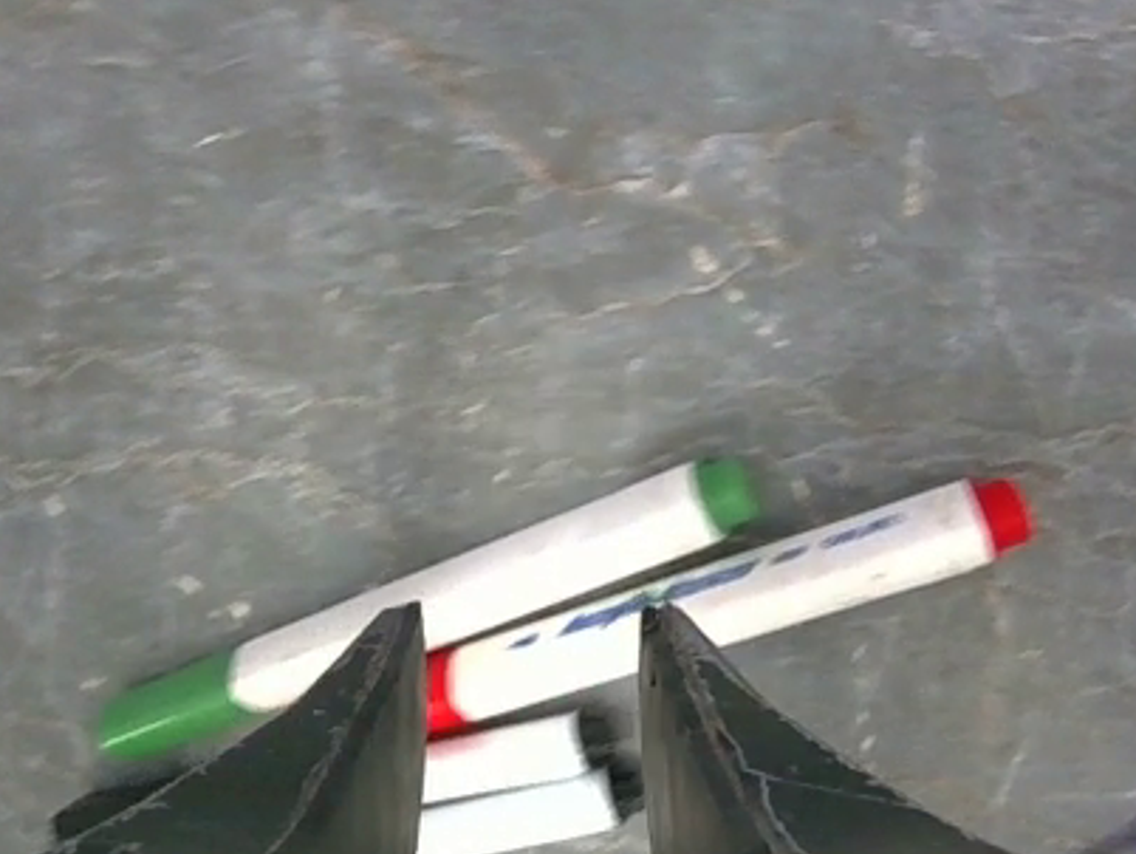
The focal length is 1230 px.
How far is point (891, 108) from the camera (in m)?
0.182
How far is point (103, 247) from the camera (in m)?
0.215
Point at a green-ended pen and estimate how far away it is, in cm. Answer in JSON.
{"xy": [662, 518], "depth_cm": 18.9}
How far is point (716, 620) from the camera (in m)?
0.191
